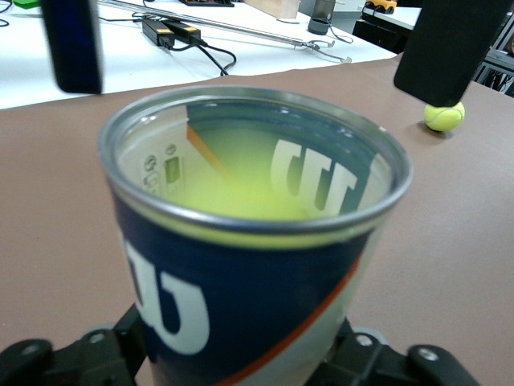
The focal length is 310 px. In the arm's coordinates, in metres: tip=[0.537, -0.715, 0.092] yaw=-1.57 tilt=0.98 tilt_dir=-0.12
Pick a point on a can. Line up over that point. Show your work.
Can: at (250, 257)
Spot straight below the gripper: (223, 382)
Gap right in the picture ≈ -0.009 m, after correcting for the viewing angle (in raw pixels, the point is right of the landing spot)
Gap up in the picture ≈ -0.042 m, after correcting for the viewing angle (in raw pixels, the point is above the landing spot)
Picture right, in the arm's axes = (cos(yaw), sin(yaw)) = (cos(-1.57), sin(-1.57)) = (0.001, -1.000)
Picture up, in the arm's axes = (-sin(yaw), cos(yaw)) = (1.000, 0.001)
Move = gap right × picture right + gap up × picture up = -0.009 × (0.001, -1.000) + (-0.042) × (1.000, 0.001) = (-0.042, 0.009) m
Goal = tip + move = (0.537, -0.715) + (-0.042, 0.009) = (0.495, -0.706) m
Distance to move = √((-0.042)² + 0.009²) = 0.043 m
Lined up before moving (within 0.02 m)? 0.043 ≥ 0.02, so no
